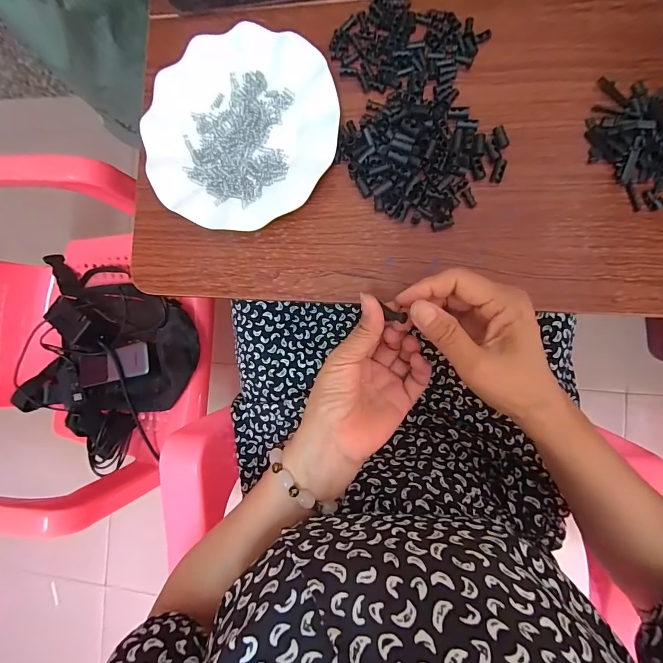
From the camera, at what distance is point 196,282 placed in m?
0.37

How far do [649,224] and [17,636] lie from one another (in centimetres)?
227.1

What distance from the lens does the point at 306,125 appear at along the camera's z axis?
1.125 ft

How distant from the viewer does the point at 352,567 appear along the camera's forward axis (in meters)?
0.20

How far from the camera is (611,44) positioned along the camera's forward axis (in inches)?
12.17

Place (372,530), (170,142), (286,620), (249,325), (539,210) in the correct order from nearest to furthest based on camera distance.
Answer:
1. (286,620)
2. (372,530)
3. (539,210)
4. (170,142)
5. (249,325)

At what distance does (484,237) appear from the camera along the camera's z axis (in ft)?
1.07

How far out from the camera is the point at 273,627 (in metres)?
0.19

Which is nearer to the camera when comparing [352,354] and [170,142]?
[352,354]

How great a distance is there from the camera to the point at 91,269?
0.65 meters

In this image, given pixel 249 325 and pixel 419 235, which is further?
pixel 249 325

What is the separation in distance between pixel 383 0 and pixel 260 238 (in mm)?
247

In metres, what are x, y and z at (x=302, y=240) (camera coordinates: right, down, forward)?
(-0.029, -0.088, 0.355)

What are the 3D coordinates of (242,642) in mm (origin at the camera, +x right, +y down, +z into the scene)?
(-45, 158, 185)

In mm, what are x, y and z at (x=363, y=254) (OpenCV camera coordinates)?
(30, -73, 346)

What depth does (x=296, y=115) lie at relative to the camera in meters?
0.35

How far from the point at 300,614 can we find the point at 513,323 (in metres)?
0.21

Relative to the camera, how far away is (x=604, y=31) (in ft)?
1.02

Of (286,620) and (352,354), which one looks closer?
(286,620)

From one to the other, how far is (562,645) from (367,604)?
94 mm

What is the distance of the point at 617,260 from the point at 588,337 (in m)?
0.59

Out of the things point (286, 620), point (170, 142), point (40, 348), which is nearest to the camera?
point (286, 620)

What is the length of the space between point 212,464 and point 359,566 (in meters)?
0.26
